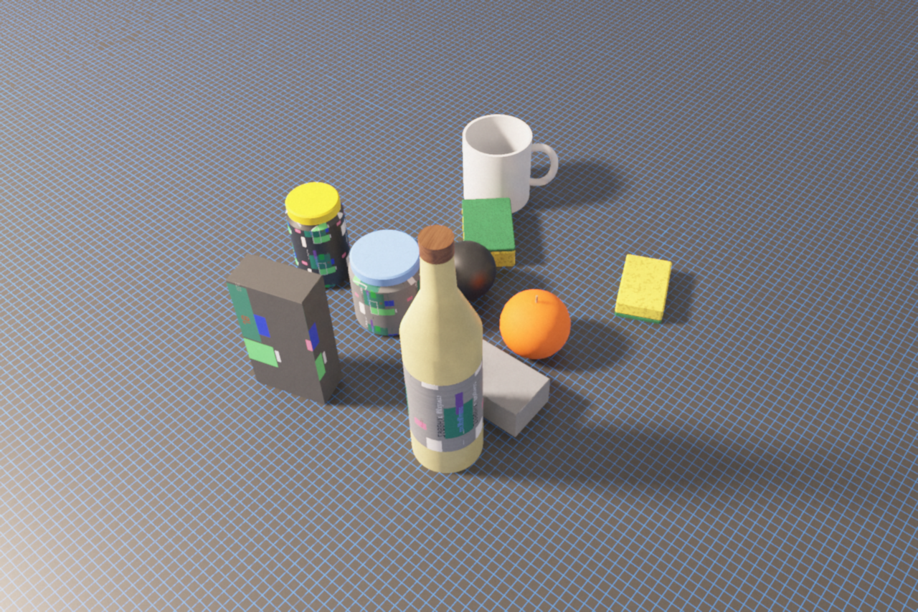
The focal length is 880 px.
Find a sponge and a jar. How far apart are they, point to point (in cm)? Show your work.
Sponge: pixel (490, 227), depth ≈ 112.3 cm
Jar: pixel (319, 231), depth ≈ 102.7 cm
Gap in the image plane ≈ 20.4 cm
Depth gap = 112.3 - 102.7 = 9.6 cm
Distance = √(gap in the image plane² + depth gap²) = √(20.4² + 9.6²) = 22.5 cm
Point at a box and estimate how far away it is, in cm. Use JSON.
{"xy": [286, 327], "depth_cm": 89.7}
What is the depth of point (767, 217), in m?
1.173
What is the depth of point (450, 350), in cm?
77.7
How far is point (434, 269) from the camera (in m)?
0.729
